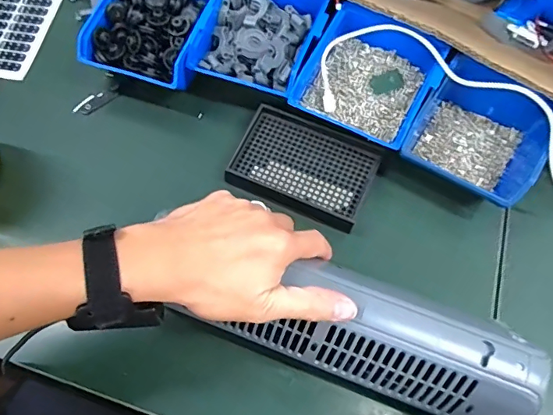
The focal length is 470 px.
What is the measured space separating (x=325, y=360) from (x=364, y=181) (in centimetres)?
18.7

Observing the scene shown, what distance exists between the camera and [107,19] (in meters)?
0.495

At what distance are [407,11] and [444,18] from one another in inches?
1.77

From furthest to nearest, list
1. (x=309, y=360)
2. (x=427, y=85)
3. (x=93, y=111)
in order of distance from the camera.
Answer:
(x=93, y=111), (x=427, y=85), (x=309, y=360)

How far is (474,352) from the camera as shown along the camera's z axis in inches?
13.67

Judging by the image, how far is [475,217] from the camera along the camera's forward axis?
19.12 inches

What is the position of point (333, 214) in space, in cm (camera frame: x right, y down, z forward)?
(5.3, 0.7, 46.0)

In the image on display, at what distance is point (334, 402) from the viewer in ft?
1.287

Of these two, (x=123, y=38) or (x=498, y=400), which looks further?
(x=123, y=38)

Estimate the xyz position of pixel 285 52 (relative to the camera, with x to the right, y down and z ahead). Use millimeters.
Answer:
(7, -165, 511)

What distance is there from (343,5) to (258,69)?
10.5cm

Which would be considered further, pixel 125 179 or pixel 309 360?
pixel 125 179

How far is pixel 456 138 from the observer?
1.653ft

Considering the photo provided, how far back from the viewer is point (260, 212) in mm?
357

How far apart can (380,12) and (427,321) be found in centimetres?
30.8

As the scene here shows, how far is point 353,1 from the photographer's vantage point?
1.630 feet

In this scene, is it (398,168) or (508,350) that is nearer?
(508,350)

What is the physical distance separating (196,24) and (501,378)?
1.357ft

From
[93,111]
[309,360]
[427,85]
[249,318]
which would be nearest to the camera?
[249,318]

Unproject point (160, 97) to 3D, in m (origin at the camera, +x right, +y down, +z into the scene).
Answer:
(-0.133, -0.125, 0.524)

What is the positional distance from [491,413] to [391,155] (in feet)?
0.795

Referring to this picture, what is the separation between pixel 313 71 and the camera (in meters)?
0.490

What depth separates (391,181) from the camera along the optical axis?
0.492 m
